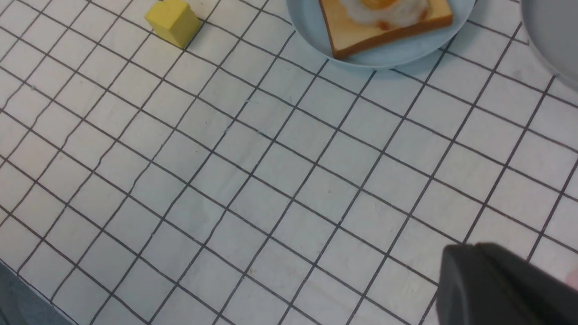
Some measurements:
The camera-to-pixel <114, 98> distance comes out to 0.497 metres.
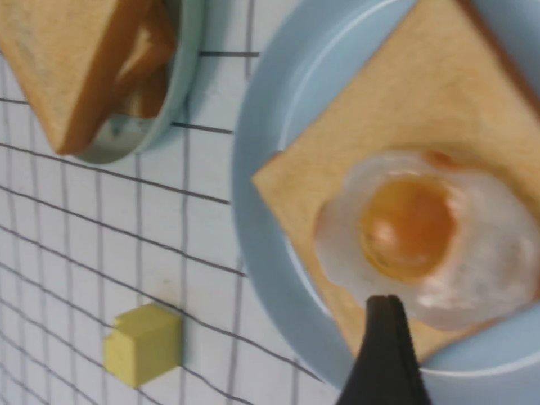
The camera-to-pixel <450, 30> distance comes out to 0.172 metres.
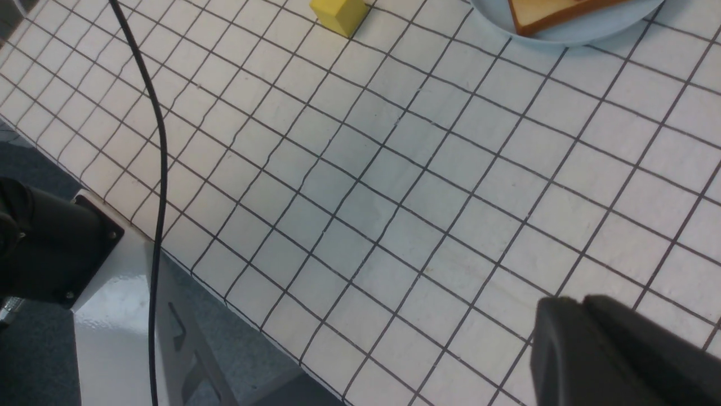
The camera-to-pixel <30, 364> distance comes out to 1.421 metres.
